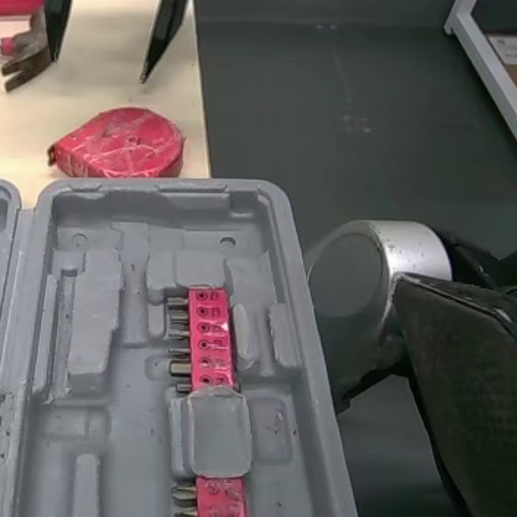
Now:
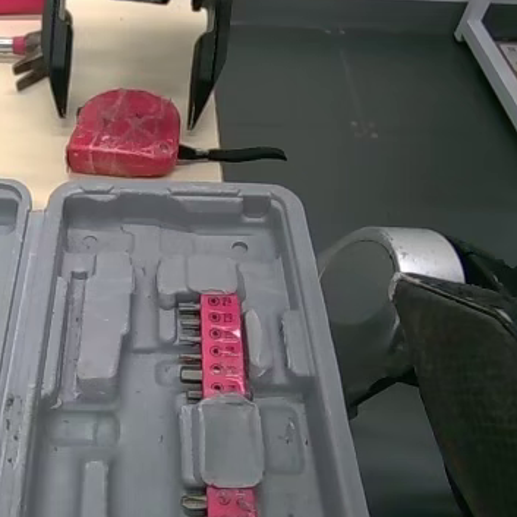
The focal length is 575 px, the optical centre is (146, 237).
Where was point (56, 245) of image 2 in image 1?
[45, 243]
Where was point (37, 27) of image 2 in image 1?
[25, 26]
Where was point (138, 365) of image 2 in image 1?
[128, 360]
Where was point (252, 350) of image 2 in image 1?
[240, 343]
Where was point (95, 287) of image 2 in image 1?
[85, 284]
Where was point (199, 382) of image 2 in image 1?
[188, 376]
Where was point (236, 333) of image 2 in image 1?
[224, 326]
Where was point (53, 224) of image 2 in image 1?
[42, 223]
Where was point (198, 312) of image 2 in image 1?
[186, 307]
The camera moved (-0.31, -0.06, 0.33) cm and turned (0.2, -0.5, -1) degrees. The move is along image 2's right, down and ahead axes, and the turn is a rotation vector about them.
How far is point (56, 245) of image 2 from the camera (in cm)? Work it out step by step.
Match in image 1: (45, 243)
Lens distortion: small
Corrected for the turn = (45, 243) rotated by (-0.2, 0.5, 1) degrees = (50, 243)
Disparity in x = 50 - 56 = -6 px, too small to triangulate
Depth ≈ 24.9 cm
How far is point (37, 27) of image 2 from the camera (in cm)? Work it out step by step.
Match in image 1: (25, 26)
Lens distortion: small
Corrected for the turn = (25, 26) rotated by (-0.2, 0.5, 1) degrees = (34, 27)
Disparity in x = 34 - 37 = -3 px, too small to triangulate
Depth ≈ 38.6 cm
